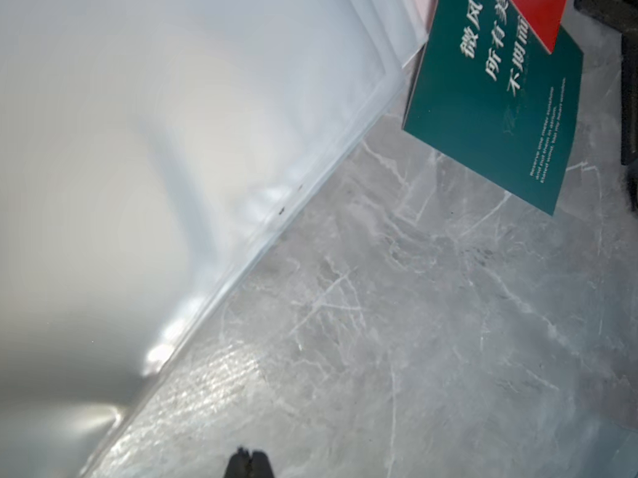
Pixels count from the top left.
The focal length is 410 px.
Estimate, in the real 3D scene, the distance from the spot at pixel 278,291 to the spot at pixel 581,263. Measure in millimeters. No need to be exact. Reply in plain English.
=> Measured point to point, the spot at pixel 278,291 and the spot at pixel 581,263 are 247 millimeters apart.
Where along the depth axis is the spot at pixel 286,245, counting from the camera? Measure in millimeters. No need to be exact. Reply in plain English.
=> The spot at pixel 286,245 has a depth from the camera of 139 millimeters.
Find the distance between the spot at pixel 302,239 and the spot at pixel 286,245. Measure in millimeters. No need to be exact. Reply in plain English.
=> distance from the spot at pixel 302,239 to the spot at pixel 286,245 is roughly 7 millimeters
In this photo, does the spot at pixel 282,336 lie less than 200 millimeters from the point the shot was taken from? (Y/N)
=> Y
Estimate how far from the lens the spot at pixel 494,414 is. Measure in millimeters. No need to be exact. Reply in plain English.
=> The camera's distance to the spot at pixel 494,414 comes out to 248 millimeters.
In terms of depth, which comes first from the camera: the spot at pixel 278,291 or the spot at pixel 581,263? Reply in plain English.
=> Comparing the spot at pixel 278,291 with the spot at pixel 581,263, the nearer to the camera is the spot at pixel 278,291.
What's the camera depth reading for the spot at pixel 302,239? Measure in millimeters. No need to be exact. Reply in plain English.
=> In camera coordinates, the spot at pixel 302,239 has a depth of 144 millimeters.
